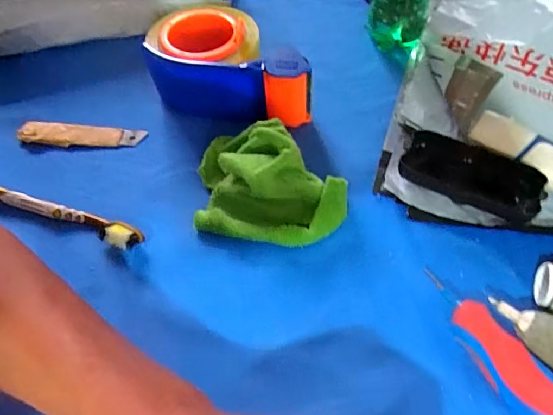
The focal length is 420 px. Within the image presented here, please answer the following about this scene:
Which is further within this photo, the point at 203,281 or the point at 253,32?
the point at 253,32

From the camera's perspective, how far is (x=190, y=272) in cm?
31.9

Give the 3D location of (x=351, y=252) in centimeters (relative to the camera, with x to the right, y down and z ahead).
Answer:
(5.8, 3.5, 31.9)

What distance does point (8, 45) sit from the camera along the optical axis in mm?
443

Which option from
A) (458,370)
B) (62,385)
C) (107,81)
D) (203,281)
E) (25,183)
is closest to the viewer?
(62,385)

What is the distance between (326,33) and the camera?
46.9cm

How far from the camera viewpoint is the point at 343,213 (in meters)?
0.328

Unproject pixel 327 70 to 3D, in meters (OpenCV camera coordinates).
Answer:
(0.055, -0.145, 0.439)

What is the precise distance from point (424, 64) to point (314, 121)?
12.5cm

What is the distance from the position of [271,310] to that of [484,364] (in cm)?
14.6

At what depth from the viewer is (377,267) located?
311 millimetres

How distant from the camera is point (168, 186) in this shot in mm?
360

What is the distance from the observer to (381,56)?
0.436 metres

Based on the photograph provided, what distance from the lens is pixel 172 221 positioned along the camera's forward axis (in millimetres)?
342

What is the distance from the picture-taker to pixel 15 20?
42.9 cm

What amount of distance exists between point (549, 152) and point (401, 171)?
0.118m

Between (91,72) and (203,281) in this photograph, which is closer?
(203,281)

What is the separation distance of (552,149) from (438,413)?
224 millimetres

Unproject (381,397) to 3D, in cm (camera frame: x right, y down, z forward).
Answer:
(6.7, 12.2, 26.2)

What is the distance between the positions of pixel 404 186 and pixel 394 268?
71mm

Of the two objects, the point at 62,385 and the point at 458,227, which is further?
the point at 458,227

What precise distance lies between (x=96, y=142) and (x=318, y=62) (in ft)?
0.770

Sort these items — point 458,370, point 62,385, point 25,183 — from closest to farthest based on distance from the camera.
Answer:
point 62,385 < point 458,370 < point 25,183
